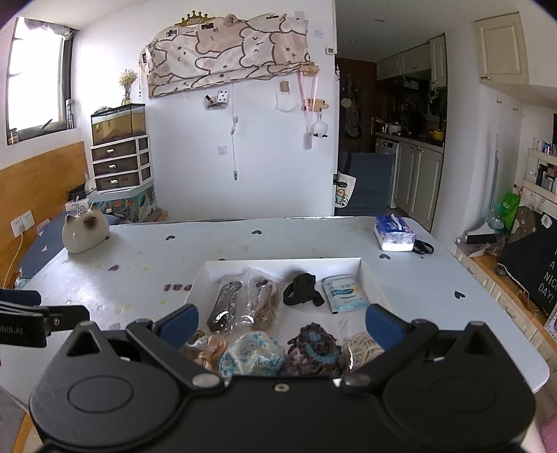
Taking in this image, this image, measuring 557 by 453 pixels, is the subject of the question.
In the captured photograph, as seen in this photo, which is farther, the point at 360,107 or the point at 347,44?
the point at 360,107

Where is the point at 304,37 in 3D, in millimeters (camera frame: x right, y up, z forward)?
(108, 1122, 1090)

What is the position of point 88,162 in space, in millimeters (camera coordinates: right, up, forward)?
(-1369, 555, 1363)

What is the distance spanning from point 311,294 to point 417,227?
19.64 inches

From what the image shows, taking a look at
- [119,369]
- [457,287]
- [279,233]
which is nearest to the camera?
[119,369]

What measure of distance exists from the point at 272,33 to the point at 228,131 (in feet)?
2.109

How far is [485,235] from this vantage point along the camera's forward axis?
1467 mm

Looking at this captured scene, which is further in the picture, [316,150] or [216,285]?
[316,150]

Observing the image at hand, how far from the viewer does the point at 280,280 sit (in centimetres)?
51.4

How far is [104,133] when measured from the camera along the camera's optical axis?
1.141 metres

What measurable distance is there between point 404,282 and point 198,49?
4.981ft

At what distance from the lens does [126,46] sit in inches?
41.13

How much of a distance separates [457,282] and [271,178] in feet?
4.058

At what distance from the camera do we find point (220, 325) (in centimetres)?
39.5

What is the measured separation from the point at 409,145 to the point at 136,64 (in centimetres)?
255.0

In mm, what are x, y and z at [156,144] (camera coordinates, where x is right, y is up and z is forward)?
(-789, 600, 1381)

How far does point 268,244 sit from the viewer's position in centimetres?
66.4

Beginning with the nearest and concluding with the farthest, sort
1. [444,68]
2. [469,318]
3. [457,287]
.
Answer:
[469,318]
[457,287]
[444,68]

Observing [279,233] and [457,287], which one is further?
[279,233]

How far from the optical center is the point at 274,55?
115.4 centimetres

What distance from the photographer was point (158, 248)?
25.48 inches

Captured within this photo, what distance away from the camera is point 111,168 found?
1.204m

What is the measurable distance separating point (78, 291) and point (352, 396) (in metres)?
0.652
